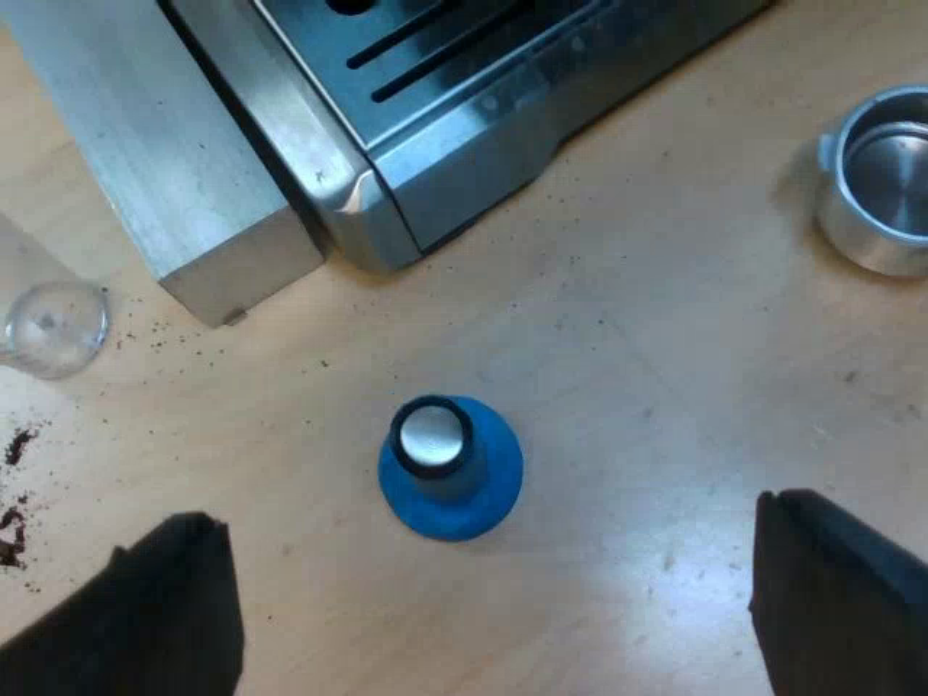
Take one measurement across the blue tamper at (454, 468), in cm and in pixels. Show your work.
Physical size: about 5.1 cm
Opposite edges: (379, 468), (522, 468)
Apparent size = 522 - 379 = 143 px
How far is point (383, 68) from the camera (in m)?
0.300
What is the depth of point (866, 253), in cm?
30.7
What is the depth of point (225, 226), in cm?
29.3
